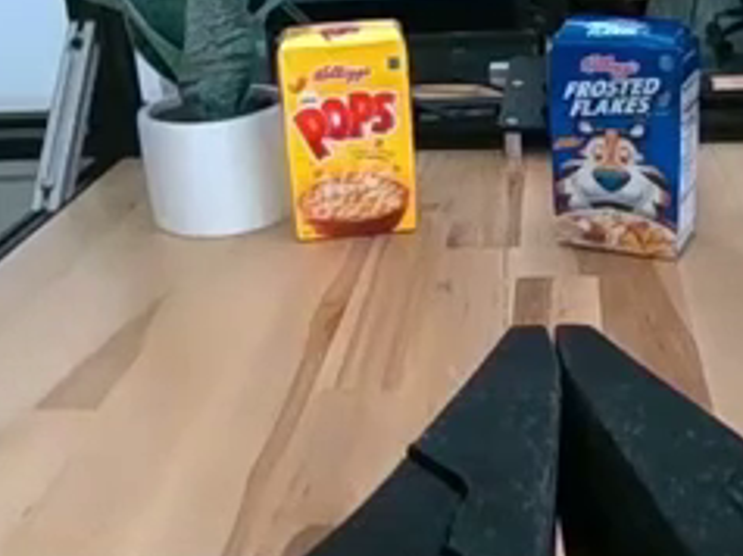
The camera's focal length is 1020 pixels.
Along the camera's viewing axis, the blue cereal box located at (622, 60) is 543 millimeters out.
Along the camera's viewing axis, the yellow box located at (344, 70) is 584 millimeters out.
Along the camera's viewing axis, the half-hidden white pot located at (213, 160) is 617 millimeters out.
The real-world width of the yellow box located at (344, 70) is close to 71 millimeters.
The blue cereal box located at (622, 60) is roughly 80 millimeters across.
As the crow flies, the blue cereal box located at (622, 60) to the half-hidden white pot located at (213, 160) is 254 millimeters.
